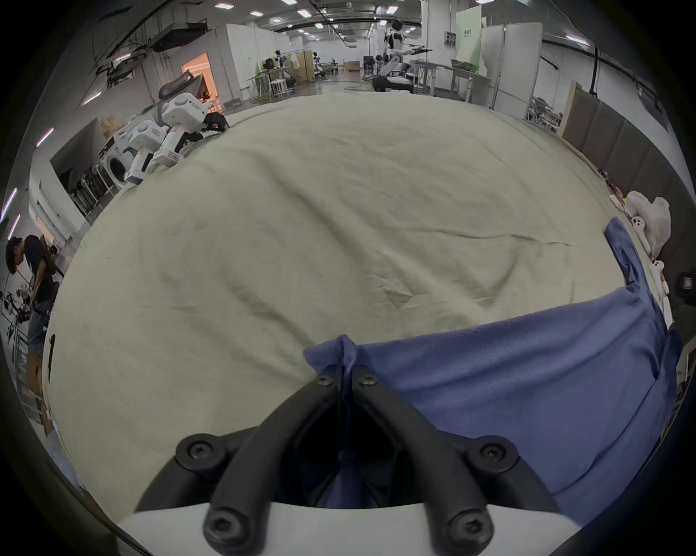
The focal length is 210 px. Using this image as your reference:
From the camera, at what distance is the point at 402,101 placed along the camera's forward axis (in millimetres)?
427

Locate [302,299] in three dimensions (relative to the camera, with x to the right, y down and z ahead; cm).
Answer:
(-2.7, 1.3, 11.8)

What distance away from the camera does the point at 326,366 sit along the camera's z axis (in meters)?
0.098

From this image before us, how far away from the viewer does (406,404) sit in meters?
0.066

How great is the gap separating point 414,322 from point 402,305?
0.012 metres

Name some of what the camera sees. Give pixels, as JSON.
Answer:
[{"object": "shirt", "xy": [527, 394]}]

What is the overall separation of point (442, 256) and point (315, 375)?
10.7 centimetres

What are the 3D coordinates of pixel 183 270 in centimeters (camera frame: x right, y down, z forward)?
(-13.9, -0.6, 13.8)

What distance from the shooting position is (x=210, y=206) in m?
0.185

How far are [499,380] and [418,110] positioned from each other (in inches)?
21.12

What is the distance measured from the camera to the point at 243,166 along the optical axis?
0.230 metres

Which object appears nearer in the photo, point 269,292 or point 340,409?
point 340,409

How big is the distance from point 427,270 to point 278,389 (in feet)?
0.361

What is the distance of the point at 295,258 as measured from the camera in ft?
0.443

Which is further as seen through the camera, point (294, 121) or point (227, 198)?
point (294, 121)

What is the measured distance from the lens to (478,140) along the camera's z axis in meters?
0.260

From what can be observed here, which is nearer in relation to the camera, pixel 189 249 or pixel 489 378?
pixel 489 378

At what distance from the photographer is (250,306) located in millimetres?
118
